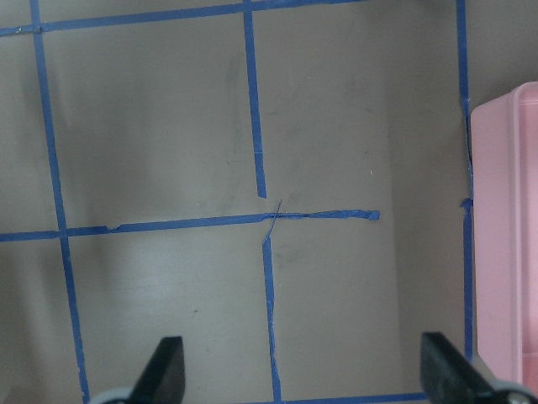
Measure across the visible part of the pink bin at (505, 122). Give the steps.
Real size: about 28.8 cm
Edge pixels: (504, 95), (504, 379)
Size in the image = 379 - 95 = 284 px
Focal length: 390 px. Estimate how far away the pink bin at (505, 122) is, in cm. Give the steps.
Depth = focal length * real size / size in the image = 390 * 28.8 / 284 = 39.5 cm
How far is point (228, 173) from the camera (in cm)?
45.8
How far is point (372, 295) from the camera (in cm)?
47.0
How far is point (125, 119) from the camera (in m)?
0.45
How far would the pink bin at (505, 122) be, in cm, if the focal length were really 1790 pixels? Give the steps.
Depth = focal length * real size / size in the image = 1790 * 28.8 / 284 = 181.5 cm
